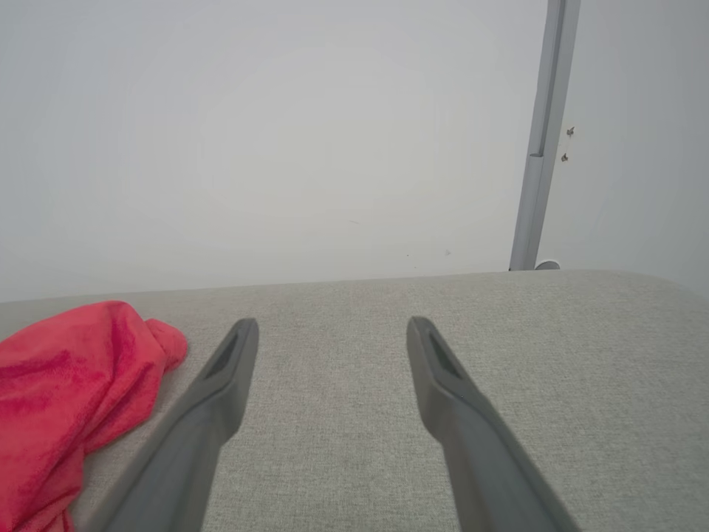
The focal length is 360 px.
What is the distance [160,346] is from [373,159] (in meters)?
0.409

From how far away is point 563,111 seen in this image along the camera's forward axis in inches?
22.77

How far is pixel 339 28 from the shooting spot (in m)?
0.483

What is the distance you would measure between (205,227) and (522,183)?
1.708 ft

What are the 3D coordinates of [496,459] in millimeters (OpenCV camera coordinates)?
(25, 34, 66)

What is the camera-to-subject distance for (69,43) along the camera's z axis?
0.449 metres

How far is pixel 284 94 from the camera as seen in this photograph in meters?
0.513

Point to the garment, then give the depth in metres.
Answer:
(15, 414), 0.204 metres

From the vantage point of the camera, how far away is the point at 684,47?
550 mm

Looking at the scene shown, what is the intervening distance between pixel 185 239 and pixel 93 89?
0.256 meters

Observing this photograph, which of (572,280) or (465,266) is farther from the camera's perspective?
(465,266)

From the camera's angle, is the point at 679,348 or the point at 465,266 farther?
the point at 465,266

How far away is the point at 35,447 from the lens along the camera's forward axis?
189 millimetres

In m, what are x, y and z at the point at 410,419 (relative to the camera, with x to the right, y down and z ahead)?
(0.039, 0.108, 0.260)

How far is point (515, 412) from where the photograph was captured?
261 mm

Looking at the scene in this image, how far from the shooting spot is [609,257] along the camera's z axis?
2.313ft

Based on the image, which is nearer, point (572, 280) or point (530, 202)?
point (572, 280)

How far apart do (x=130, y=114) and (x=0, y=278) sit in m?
0.434
